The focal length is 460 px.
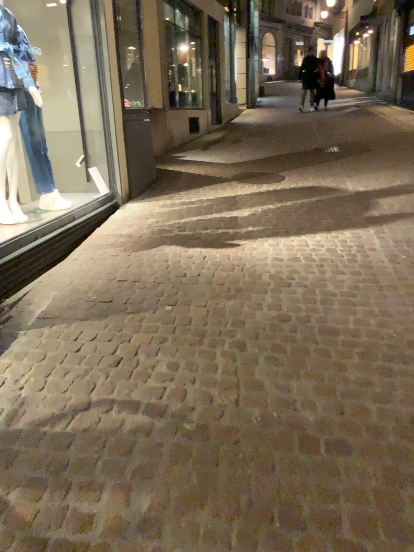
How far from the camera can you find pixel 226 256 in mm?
3514

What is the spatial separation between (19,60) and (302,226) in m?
2.64

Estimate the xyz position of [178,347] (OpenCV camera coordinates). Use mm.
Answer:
(-142, 403, 2377)

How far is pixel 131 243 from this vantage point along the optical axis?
383cm

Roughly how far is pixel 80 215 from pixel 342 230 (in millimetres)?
2369

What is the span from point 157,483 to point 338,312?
59.4 inches

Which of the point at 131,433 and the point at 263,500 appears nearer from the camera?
the point at 263,500

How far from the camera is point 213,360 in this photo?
2.26 metres

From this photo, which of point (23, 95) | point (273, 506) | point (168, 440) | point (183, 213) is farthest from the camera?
point (183, 213)

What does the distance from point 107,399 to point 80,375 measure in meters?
0.25

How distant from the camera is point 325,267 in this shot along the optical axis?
3268 millimetres

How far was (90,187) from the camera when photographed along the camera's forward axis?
4.88 metres

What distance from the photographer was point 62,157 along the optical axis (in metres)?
4.27

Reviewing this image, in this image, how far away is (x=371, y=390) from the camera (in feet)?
6.62

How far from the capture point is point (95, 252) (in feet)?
12.1

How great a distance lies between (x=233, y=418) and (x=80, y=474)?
24.6 inches

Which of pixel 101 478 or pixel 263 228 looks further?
pixel 263 228

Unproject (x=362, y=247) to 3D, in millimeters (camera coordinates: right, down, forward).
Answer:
(1224, -172, 3572)

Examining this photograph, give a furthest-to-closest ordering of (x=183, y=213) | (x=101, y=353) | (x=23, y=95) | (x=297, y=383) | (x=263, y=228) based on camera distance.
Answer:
(x=183, y=213), (x=263, y=228), (x=23, y=95), (x=101, y=353), (x=297, y=383)

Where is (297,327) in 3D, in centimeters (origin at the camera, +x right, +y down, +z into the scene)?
(51, 32, 252)

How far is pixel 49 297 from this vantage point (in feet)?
9.76

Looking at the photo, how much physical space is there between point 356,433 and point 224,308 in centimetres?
116

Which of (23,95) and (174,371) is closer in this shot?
(174,371)
